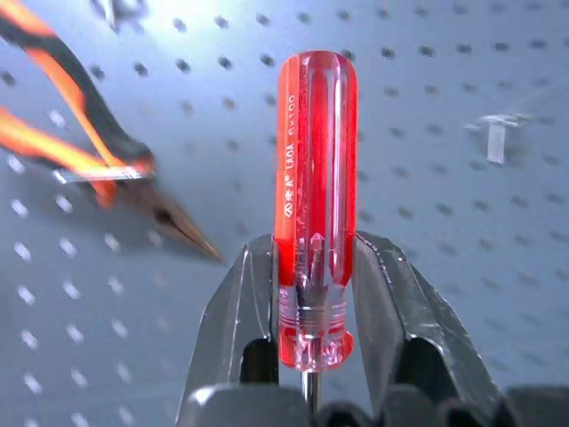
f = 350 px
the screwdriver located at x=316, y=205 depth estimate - 10 cm
